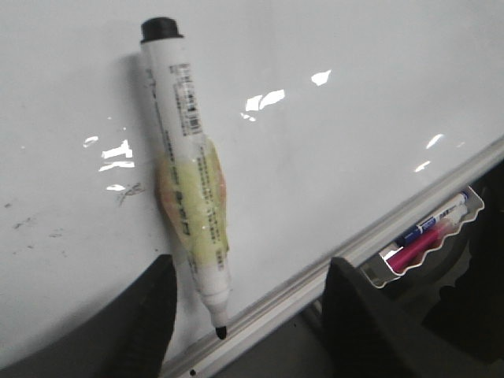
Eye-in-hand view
aim check on the marker at (x=191, y=181), tolerance 2 inches
Yes
Along the tool's pointing axis, how far past the tip is the marker at (x=191, y=181)?
1.5 inches
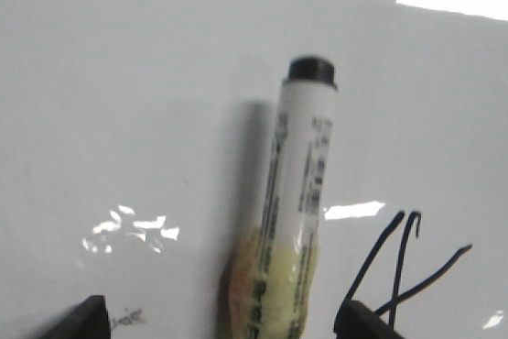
Along the tool's pointing axis, how far past the tip is the marker?
0.4 inches
